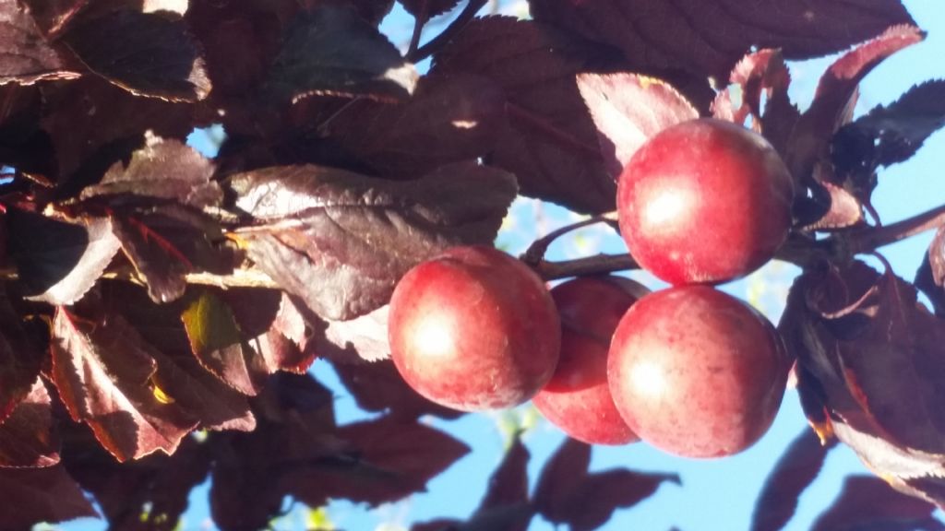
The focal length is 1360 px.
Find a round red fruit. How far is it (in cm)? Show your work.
Location: (697, 372)
Opposite edges: (616, 333), (776, 410)
Apparent size = sqrt((776 - 616)**2 + (410 - 333)**2) = 178 px
Real size ~ 2.9 cm
Depth = focal length * real size / apparent size = 1360 * 2.9 / 178 = 22.2 cm
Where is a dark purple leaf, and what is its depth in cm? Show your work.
Location: (361, 229)
Opposite edges: (247, 242), (506, 209)
Apparent size = sqrt((506 - 247)**2 + (242 - 209)**2) = 261 px
Real size ~ 4.4 cm
Depth = focal length * real size / apparent size = 1360 * 4.4 / 261 = 22.9 cm
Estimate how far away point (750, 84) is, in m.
0.247
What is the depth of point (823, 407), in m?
0.253
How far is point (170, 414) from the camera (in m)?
0.269
